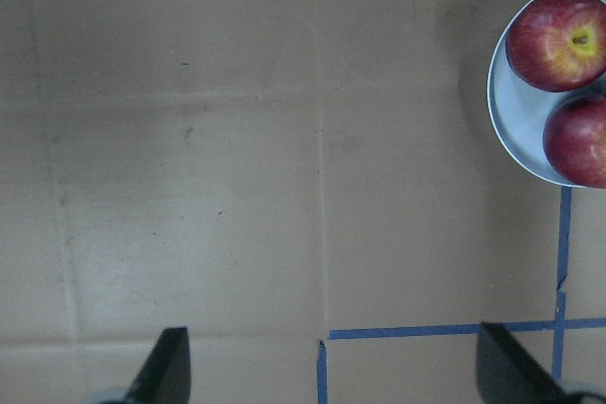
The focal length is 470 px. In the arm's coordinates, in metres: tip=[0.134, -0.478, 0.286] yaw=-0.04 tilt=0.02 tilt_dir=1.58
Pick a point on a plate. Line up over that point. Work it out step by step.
Plate: pixel (508, 116)
Where the gripper would land: (309, 202)
Error right in the picture ≈ 0.181 m
Error up in the picture ≈ 0.076 m
Picture right, in the arm's axes = (cos(yaw), sin(yaw)) = (cos(-0.04), sin(-0.04)) = (0.999, -0.040)
Picture up, in the arm's axes = (-sin(yaw), cos(yaw)) = (0.040, 0.999)
Move = error right × picture right + error up × picture up = 0.181 × (0.999, -0.040) + 0.076 × (0.040, 0.999) = (0.184, 0.069) m
Goal = tip + move = (0.134, -0.478) + (0.184, 0.069) = (0.318, -0.409) m
Length of the move = √(0.184² + 0.069²) = 0.197 m
Lined up to begin with (within 0.02 m)? 0.197 ≥ 0.02, so no
